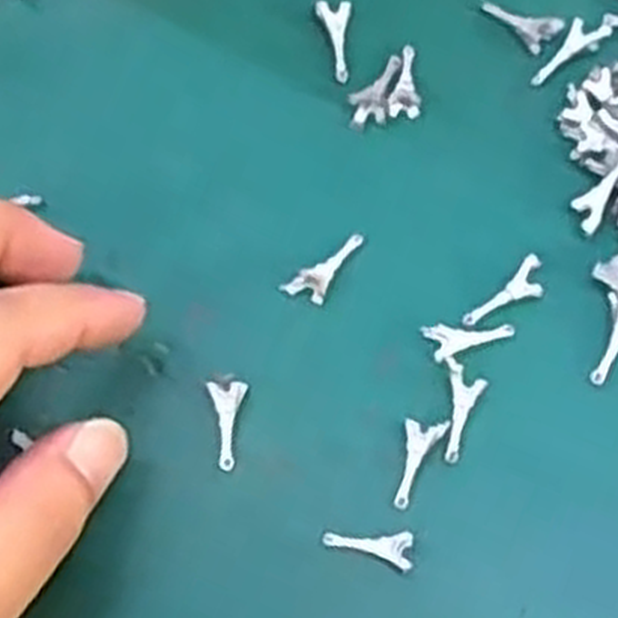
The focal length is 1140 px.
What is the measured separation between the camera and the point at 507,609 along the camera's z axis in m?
0.258

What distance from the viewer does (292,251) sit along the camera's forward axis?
287 mm

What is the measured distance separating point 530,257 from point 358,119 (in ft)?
0.190

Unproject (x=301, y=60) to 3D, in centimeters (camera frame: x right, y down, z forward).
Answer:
(-0.2, -6.6, 30.2)

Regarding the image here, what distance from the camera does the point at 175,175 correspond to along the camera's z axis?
0.296m

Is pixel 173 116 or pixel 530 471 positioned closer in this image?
pixel 530 471

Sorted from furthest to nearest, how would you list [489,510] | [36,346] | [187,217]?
[187,217] → [489,510] → [36,346]

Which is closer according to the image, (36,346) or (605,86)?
(36,346)

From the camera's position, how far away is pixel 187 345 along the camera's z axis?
0.926ft

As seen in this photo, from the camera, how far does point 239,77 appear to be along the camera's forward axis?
0.302m

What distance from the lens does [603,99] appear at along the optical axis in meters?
0.287

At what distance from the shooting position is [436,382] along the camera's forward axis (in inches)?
10.79

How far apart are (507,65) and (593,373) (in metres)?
0.086

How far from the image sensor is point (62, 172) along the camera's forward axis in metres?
0.298

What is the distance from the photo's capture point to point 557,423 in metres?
0.270

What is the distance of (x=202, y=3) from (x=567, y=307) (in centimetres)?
12.8

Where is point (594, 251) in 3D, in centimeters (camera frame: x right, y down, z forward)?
(7.1, -1.4, 27.8)

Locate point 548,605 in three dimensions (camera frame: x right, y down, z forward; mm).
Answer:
(55, 68, 259)

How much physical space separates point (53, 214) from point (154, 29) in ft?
0.189

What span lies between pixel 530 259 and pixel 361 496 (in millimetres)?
72

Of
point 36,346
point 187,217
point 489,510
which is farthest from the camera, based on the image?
point 187,217

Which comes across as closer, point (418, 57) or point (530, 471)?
point (530, 471)

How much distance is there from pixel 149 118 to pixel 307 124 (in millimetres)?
41
